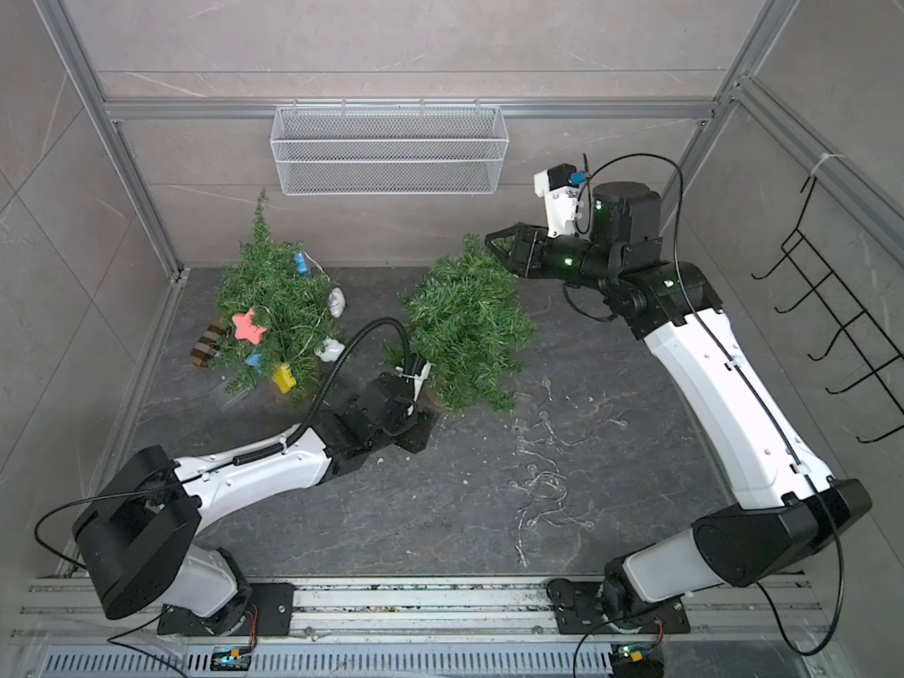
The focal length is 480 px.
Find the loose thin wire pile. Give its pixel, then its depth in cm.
(544, 489), 87.3 cm
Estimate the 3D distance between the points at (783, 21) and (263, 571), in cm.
126.2
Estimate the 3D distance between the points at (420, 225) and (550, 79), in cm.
41.4
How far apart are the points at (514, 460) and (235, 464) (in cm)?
59.7
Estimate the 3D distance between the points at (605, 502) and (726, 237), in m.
0.575
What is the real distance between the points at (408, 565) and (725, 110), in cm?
102.4
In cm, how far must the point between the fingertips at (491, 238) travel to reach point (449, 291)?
9.9
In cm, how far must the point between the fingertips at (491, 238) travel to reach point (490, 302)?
11.2
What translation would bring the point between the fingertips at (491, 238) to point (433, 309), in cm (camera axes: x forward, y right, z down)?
4.8, -8.0, 10.5
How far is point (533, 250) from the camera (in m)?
0.608
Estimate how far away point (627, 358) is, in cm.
106.0
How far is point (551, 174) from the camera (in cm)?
62.5
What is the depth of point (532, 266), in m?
0.617
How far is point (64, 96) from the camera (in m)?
0.850
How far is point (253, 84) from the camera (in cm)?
91.6
